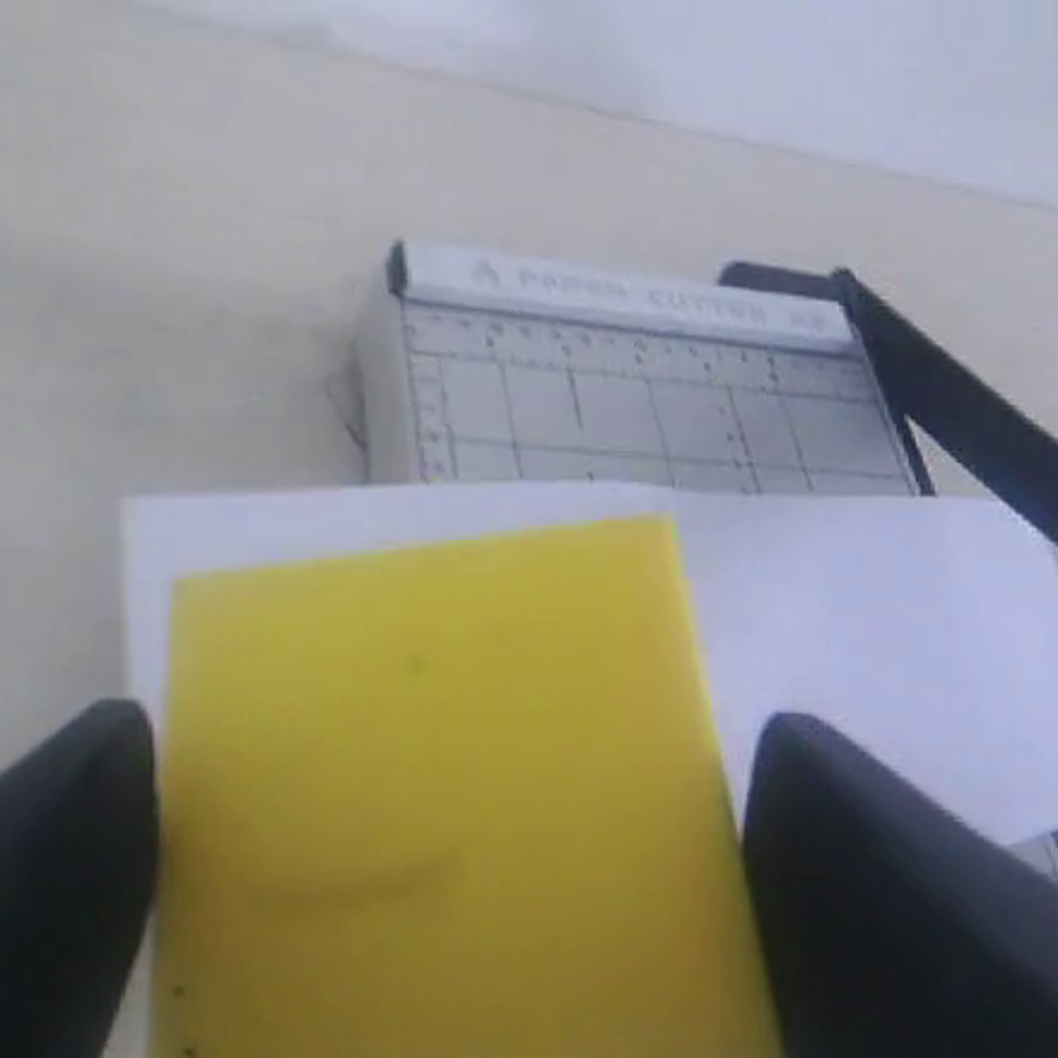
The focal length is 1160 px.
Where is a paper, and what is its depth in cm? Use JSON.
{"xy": [439, 770], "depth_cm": 12.1}
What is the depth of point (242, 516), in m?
0.288
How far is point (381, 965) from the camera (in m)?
0.111
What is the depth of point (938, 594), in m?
0.357
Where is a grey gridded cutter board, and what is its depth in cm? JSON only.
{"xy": [504, 367], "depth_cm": 34.4}
